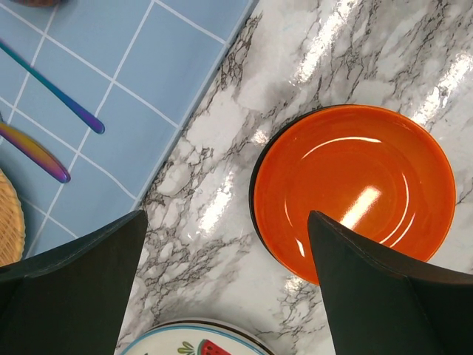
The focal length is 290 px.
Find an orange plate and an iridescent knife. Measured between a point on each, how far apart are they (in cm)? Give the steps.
Orange plate: at (360, 164), depth: about 23.5 cm
Iridescent knife: at (84, 115), depth: about 28.3 cm
Gap across the image: about 25.7 cm
Depth gap = 28.3 - 23.5 = 4.8 cm
Distance = sqrt(gap across the image^2 + depth gap^2) = sqrt(25.7^2 + 4.8^2) = 26.1 cm
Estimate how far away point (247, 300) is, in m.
0.290
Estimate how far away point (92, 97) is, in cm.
28.0
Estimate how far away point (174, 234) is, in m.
0.292
